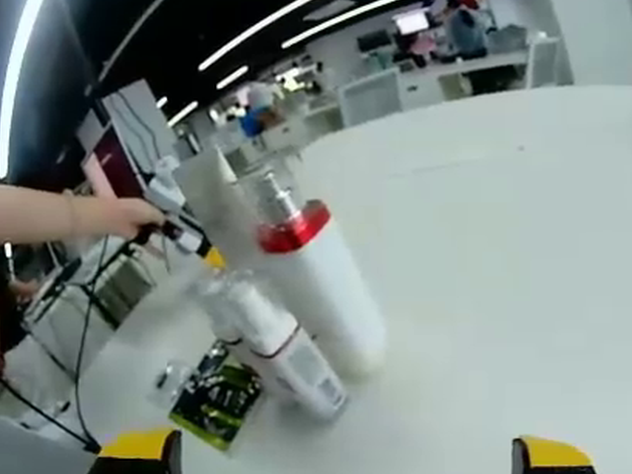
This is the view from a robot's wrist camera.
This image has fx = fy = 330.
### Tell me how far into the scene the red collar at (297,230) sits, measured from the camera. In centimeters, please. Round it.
17

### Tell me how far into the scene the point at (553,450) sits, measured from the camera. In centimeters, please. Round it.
6

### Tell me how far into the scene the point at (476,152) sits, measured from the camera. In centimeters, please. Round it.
49

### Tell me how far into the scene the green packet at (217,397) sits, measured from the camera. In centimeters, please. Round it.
27

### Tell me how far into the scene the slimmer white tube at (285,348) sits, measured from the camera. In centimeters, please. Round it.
17

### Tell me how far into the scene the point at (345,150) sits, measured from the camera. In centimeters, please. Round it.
86

